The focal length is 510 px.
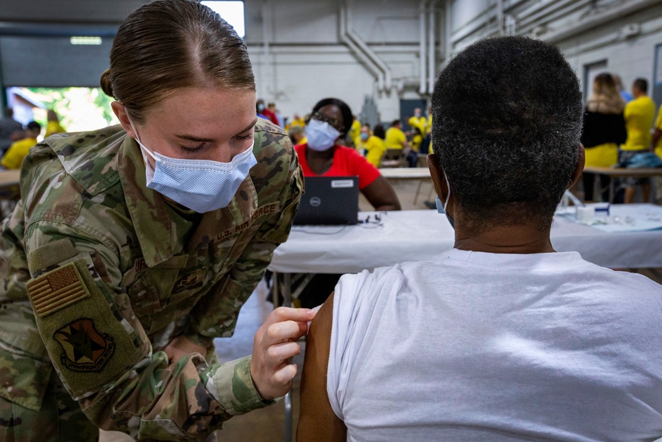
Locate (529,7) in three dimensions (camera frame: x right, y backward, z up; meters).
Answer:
(3.72, -9.53, 4.01)

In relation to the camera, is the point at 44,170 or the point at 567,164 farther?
the point at 44,170

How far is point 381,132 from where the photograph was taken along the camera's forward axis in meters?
7.86

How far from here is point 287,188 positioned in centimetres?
126

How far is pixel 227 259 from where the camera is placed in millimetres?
1243

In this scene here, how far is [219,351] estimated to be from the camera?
2727 mm

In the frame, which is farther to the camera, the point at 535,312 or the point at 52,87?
the point at 52,87

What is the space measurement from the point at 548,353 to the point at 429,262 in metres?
0.19

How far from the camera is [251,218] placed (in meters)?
1.19

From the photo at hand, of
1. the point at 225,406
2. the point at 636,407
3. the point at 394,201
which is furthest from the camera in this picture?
the point at 394,201

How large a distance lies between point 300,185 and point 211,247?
29 centimetres

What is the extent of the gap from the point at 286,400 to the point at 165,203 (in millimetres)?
955

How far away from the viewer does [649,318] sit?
2.05ft

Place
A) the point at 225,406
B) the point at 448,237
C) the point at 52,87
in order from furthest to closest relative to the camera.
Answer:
the point at 52,87 > the point at 448,237 > the point at 225,406

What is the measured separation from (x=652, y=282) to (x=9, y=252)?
45.6 inches

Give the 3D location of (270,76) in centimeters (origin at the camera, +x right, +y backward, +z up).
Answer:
(-162, -1362, 387)

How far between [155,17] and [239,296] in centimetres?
73

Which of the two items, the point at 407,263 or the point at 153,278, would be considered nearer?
the point at 407,263

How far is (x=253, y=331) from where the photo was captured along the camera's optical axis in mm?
2992

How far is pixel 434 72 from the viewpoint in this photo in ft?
44.7

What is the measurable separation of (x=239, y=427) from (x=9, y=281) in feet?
4.17

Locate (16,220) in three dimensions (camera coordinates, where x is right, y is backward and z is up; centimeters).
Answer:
(-66, -106, 0)

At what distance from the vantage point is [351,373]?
2.19ft
